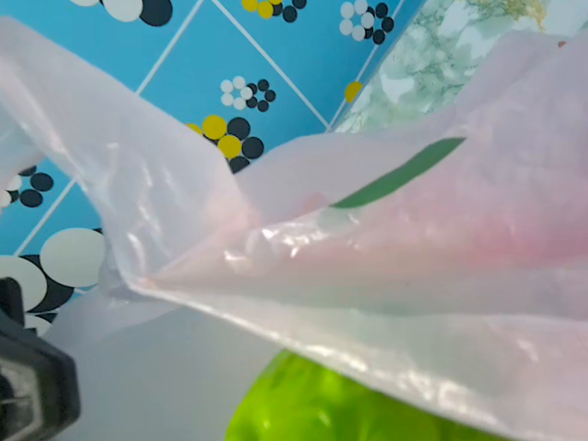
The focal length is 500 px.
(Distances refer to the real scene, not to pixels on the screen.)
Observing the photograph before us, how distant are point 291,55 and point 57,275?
1.242 ft

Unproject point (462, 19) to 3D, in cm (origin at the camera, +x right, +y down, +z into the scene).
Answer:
(17.1, -18.8, 48.1)

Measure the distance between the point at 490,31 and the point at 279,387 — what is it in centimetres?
44.4

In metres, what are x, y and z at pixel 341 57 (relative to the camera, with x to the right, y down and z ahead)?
(0.068, -0.193, 0.643)

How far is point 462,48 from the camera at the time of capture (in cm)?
46.1

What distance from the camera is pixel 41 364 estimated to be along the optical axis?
131mm

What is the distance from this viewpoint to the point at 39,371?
0.130 metres

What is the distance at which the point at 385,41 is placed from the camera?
647mm

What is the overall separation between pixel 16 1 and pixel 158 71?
13.0 centimetres

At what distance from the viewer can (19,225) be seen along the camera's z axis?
0.639 metres

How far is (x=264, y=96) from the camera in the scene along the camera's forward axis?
63.9 centimetres

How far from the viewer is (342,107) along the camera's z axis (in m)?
0.669

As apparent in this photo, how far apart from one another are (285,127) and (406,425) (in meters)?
0.607

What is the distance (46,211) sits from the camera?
0.638 m

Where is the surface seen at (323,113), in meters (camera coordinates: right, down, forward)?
(0.047, -0.130, 0.666)

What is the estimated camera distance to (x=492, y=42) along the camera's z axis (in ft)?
1.410
